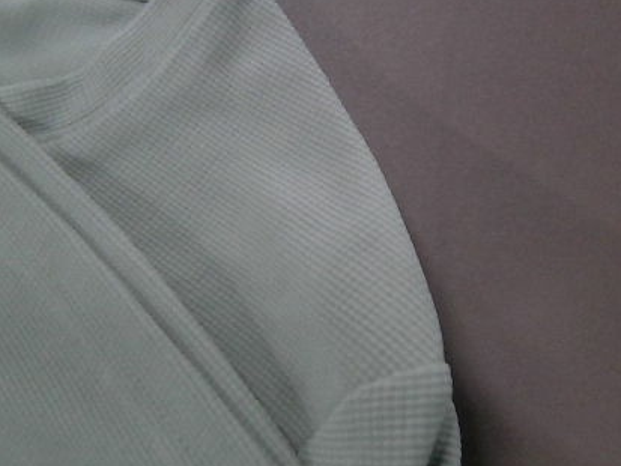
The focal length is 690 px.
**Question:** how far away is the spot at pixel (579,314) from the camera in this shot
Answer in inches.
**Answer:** 7.9 inches.

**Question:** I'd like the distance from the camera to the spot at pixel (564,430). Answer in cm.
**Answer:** 19.8 centimetres.

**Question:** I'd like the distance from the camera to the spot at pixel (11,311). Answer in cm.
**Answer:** 21.4 centimetres.

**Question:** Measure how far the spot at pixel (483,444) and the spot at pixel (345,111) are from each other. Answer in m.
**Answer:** 0.110 metres.

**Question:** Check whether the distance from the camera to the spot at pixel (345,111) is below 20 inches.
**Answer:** Yes.

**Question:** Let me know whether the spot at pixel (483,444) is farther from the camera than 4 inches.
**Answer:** Yes.

